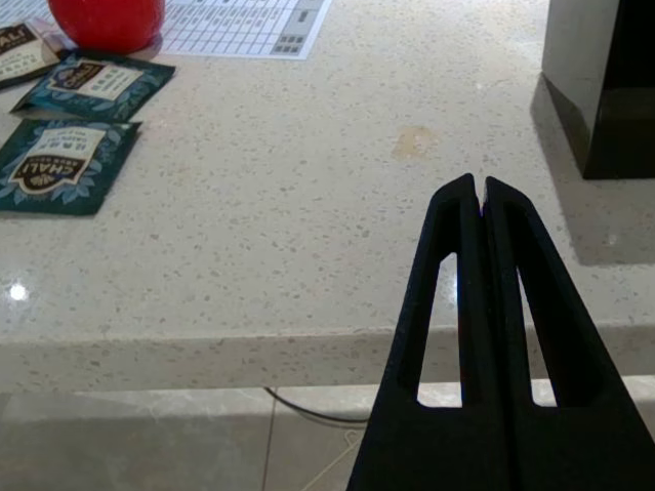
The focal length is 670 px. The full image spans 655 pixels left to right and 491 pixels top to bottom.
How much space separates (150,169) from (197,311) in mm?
121

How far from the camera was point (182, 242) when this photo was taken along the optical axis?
354 mm

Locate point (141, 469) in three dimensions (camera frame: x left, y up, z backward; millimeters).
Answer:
(325, -401, -1265)

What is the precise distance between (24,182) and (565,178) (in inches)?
11.91

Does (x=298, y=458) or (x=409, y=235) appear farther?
(x=298, y=458)

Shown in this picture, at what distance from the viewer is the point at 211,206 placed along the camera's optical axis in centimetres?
37.3

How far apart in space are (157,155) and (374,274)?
167mm

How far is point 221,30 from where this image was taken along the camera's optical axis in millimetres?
542

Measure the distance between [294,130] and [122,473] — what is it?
1027 mm

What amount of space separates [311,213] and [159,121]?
0.141 meters

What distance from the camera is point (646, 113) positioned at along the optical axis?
329mm

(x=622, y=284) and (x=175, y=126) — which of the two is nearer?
(x=622, y=284)

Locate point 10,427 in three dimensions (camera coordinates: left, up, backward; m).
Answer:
(0.587, -0.342, -1.360)

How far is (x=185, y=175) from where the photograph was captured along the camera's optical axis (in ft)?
1.300

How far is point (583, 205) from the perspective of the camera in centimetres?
35.0

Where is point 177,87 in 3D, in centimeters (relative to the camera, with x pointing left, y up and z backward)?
(10.0, 11.0, -47.4)

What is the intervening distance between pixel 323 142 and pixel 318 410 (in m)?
0.970

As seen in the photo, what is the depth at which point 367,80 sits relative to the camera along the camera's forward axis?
46.7 centimetres

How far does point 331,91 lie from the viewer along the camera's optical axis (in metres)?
0.457

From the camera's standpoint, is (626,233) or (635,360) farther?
(626,233)

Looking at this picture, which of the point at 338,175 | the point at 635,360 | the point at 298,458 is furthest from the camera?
the point at 298,458

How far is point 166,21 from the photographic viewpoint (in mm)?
562

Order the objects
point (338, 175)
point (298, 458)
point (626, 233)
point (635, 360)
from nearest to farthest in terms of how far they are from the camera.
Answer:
point (635, 360)
point (626, 233)
point (338, 175)
point (298, 458)
